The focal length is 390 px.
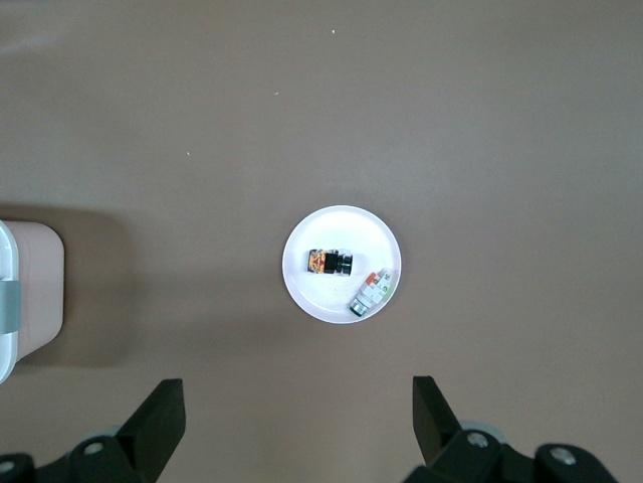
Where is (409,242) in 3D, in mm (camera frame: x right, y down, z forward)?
(137, -2, 620)

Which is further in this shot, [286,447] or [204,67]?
[286,447]

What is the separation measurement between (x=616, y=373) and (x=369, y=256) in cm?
45.3

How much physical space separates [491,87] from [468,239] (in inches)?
9.49

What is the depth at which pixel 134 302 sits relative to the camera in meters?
0.628

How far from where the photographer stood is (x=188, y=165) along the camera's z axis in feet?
2.010

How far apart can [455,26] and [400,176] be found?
245 mm

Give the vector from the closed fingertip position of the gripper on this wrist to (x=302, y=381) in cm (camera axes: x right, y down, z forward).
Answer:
(-2.3, 16.7, 47.1)

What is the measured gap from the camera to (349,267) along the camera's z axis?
1.971 ft

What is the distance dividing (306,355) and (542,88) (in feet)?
1.849

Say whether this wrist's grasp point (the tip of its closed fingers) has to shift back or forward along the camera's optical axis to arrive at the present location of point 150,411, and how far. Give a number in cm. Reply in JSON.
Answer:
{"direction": "back", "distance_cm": 4.0}

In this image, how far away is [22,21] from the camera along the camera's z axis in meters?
0.598

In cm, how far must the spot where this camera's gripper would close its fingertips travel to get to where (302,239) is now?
45.8

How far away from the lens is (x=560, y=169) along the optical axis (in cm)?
61.1

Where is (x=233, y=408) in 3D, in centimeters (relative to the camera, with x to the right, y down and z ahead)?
(-14.9, 27.2, 63.8)

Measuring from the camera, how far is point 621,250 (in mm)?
619

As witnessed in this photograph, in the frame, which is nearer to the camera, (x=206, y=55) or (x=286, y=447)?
(x=206, y=55)

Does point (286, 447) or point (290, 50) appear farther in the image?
point (286, 447)

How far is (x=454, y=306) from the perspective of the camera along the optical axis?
62.6 centimetres

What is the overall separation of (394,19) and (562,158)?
1.120ft

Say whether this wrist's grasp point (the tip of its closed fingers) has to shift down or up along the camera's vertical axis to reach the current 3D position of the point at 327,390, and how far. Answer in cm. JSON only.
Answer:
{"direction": "down", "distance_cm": 18.2}

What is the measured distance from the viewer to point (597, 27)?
1.955ft

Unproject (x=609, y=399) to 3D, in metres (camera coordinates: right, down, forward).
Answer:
(0.472, 0.259, 0.636)

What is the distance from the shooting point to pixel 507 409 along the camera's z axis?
63.7 cm

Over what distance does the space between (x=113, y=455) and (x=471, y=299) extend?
1.977ft
